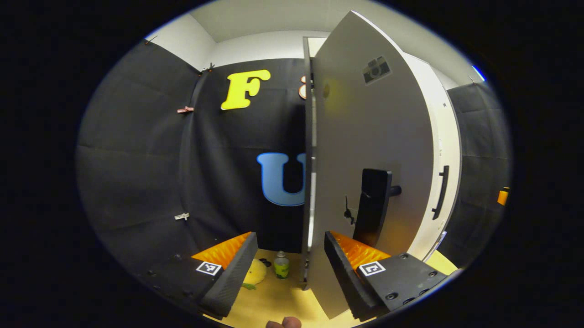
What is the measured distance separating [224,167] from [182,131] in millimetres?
385

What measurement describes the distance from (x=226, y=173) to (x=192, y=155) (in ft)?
0.813

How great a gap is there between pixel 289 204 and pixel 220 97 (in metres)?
0.825

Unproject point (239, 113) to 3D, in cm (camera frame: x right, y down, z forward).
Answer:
(-29.0, -33.0, 73.0)

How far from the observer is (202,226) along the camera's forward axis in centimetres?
69.0

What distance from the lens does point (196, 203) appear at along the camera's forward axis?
68.9cm

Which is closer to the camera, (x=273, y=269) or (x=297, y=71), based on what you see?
(x=273, y=269)

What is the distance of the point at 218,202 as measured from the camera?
716 mm

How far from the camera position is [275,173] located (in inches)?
29.73

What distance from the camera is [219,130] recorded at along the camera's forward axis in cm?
71.9

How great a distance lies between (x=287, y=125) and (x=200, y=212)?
756 millimetres

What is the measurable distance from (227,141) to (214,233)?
2.037 feet

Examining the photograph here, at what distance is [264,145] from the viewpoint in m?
0.745

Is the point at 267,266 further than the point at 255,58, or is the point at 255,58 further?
the point at 255,58

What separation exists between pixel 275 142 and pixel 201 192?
52.6cm

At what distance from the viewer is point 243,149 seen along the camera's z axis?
0.737 m

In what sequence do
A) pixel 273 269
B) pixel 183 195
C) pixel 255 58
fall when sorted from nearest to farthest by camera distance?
pixel 273 269
pixel 183 195
pixel 255 58

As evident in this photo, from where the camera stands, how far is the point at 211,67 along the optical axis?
71.7 centimetres

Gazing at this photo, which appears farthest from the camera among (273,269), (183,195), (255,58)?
(255,58)

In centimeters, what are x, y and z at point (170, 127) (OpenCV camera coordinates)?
(-66.8, -23.8, 57.0)

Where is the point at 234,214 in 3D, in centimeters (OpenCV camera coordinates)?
(-31.9, 31.2, 73.1)

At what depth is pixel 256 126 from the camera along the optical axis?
73.9cm
